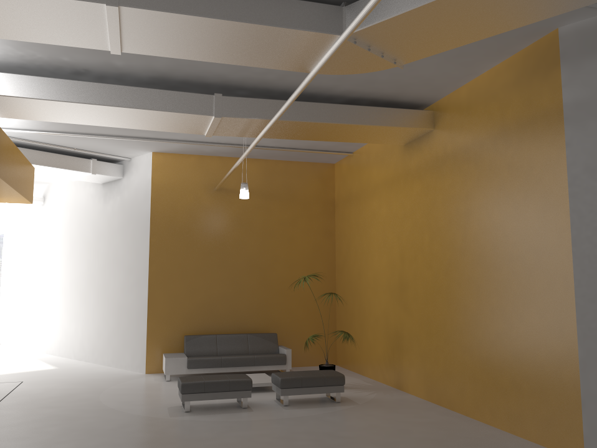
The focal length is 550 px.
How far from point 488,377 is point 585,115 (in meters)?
3.35

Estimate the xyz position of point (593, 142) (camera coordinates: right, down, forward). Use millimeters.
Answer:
(3009, -826, 5627)

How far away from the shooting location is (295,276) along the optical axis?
39.6 feet

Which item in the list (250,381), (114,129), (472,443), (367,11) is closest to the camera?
(367,11)

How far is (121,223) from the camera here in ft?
39.8

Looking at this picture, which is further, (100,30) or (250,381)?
(250,381)

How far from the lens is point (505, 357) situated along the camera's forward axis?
667 centimetres

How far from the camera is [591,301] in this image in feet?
18.1

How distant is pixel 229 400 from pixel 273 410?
39.0 inches

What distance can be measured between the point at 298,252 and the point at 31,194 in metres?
5.45

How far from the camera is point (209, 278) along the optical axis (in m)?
11.5

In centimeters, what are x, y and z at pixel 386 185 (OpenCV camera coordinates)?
(158, -69, 998)

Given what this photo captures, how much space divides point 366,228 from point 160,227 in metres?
4.21

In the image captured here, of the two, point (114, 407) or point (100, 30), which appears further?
point (114, 407)

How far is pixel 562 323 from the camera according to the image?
5.79 meters

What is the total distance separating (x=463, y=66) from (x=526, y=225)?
7.19 ft

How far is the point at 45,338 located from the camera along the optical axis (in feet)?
47.1

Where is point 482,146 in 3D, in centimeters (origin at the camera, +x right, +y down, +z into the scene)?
(240, -102, 723)

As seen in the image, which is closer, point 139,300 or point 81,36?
point 81,36

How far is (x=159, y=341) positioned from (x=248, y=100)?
5779mm

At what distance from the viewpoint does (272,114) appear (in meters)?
7.69

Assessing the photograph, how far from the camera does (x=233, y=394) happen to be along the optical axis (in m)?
7.84

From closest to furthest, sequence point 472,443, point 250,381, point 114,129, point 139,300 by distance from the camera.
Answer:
point 472,443, point 250,381, point 114,129, point 139,300
